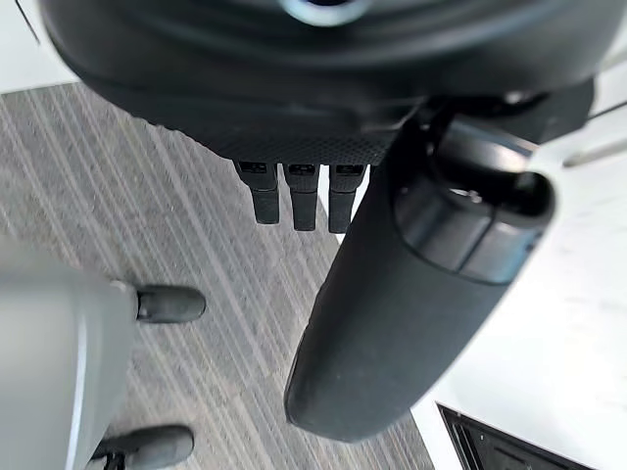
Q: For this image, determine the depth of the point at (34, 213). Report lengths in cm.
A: ~47.6 cm
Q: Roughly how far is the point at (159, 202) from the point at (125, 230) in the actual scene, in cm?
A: ~7.6 cm
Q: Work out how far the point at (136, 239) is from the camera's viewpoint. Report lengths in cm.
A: ~52.6 cm
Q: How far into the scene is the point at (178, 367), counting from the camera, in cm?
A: ~53.2 cm
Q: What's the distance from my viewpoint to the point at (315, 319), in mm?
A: ~68 mm
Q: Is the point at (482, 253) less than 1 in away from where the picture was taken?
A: no
